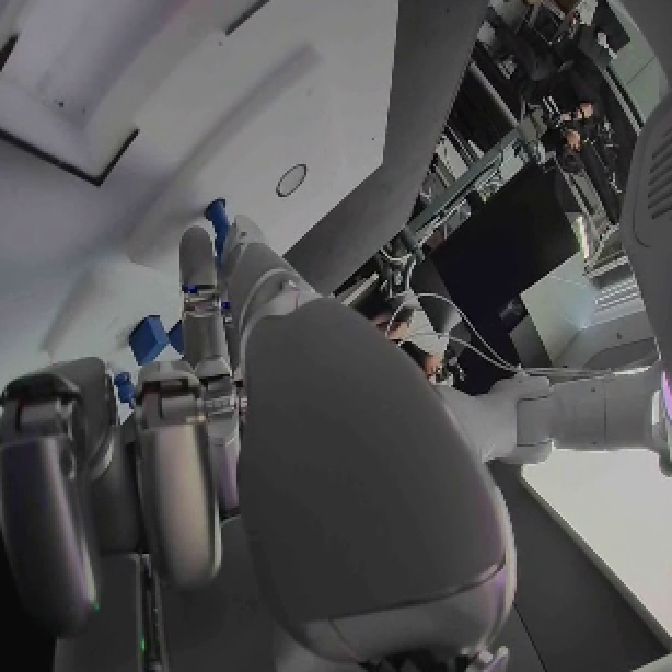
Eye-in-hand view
Looking at point (311, 191) and point (487, 274), the one further back is point (487, 274).
Along the camera's viewing axis, point (228, 206) is 142 mm out.
Comparing point (184, 217) and point (541, 259), the smaller distance from the camera belongs to point (184, 217).
Measured from the camera, point (322, 182) is 204 mm away.
In camera coordinates, point (53, 309) has a depth of 93 mm.
Measured point to point, point (184, 217) and point (53, 309) are 73 mm apart.
